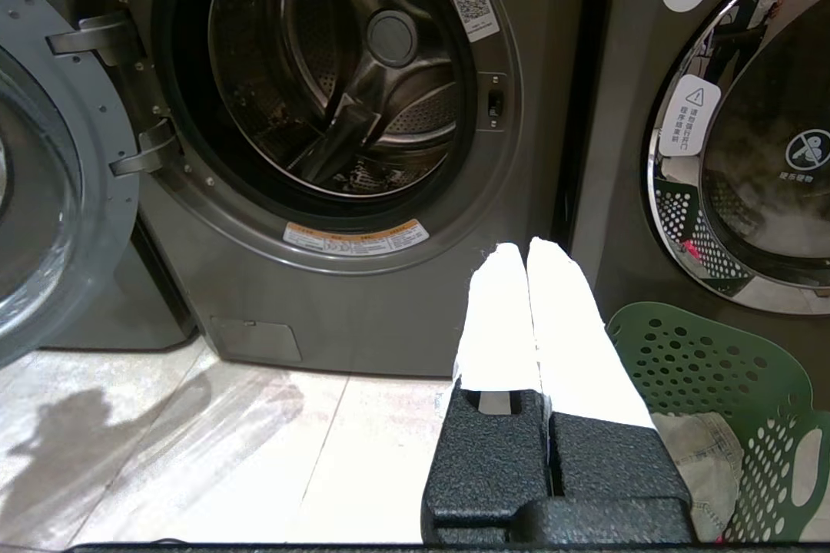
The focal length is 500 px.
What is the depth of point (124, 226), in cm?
73.4
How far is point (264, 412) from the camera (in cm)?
98.4
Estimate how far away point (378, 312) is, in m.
0.92
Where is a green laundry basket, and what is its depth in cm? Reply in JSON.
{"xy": [702, 365], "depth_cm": 79.4}
